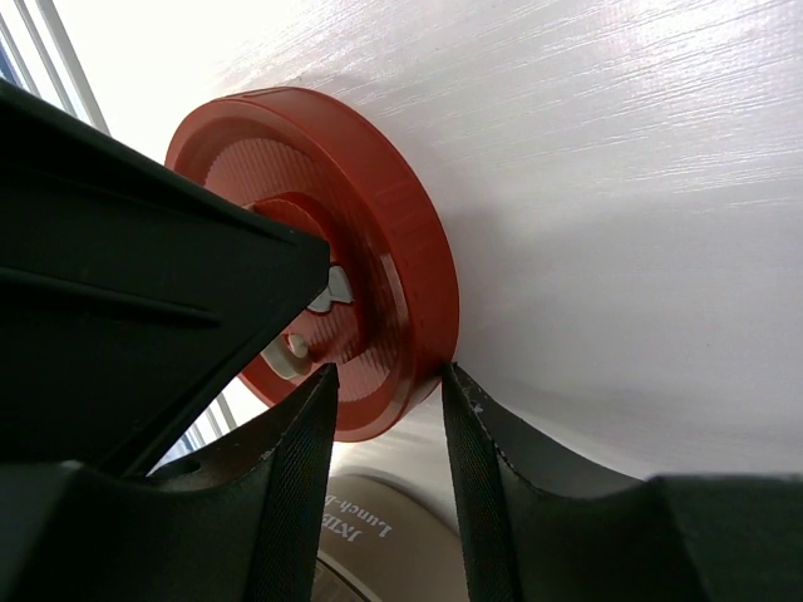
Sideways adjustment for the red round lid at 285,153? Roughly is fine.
left by 0.03 m

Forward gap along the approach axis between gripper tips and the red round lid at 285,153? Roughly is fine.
0.03 m

